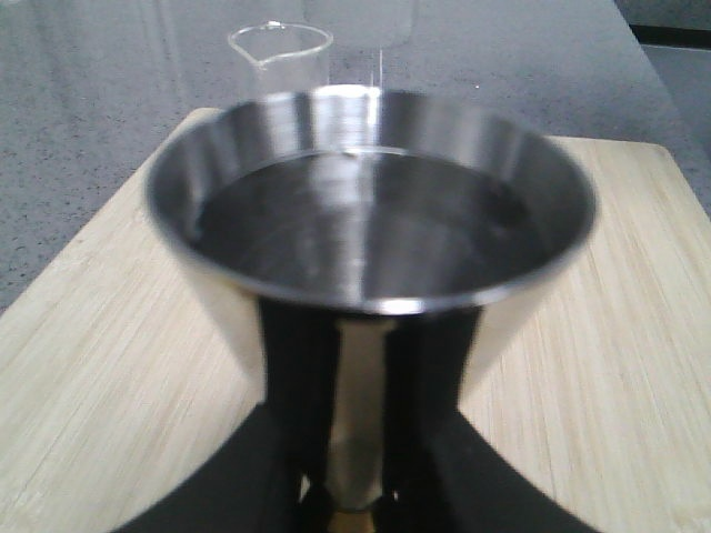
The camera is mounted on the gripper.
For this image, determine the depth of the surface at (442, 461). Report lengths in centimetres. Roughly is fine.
7 cm
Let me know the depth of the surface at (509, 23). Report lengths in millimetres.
555 mm
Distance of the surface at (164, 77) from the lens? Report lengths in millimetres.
430 mm
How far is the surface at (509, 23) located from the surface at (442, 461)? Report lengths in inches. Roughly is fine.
22 in
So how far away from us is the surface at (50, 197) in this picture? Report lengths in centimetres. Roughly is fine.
30 cm
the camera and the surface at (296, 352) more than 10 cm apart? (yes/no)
no
